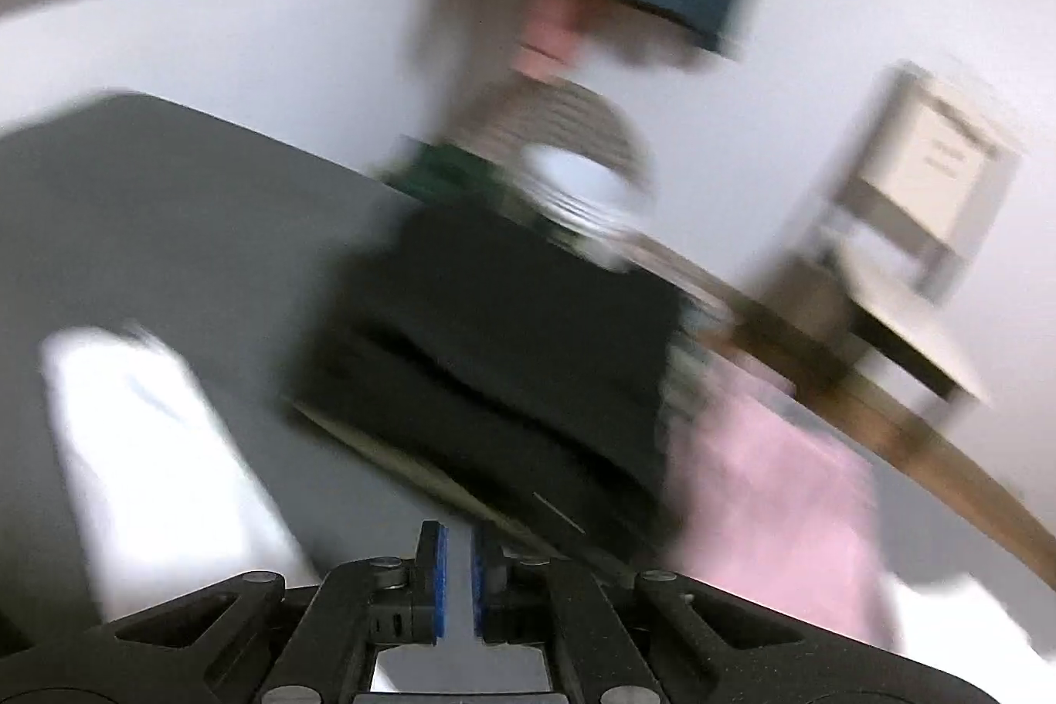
Turning the camera which way, left or right, would succeed in moving the pink garment seen at 776,500 toward the centre of the frame?
Right.
If this photo were placed immediately to the left of another photo, would the pink garment seen at 776,500 be closer to the join than to this photo's outer edge?
Yes.
